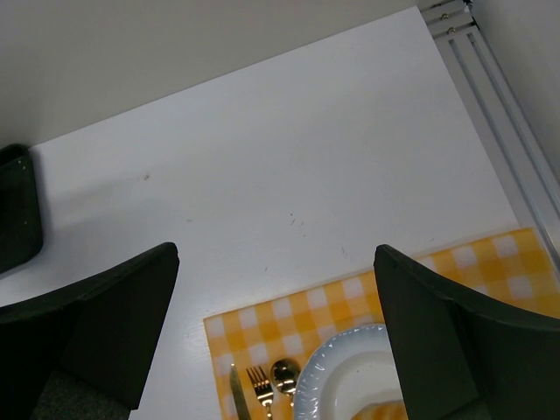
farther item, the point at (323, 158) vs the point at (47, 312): The point at (323, 158).
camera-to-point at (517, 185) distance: 48.3 cm.
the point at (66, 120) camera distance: 61.3 cm.
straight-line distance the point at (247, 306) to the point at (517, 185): 42.2 cm.
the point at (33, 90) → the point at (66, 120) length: 8.8 cm.
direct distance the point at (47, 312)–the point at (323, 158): 47.9 cm.
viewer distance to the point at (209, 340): 49.0 cm.
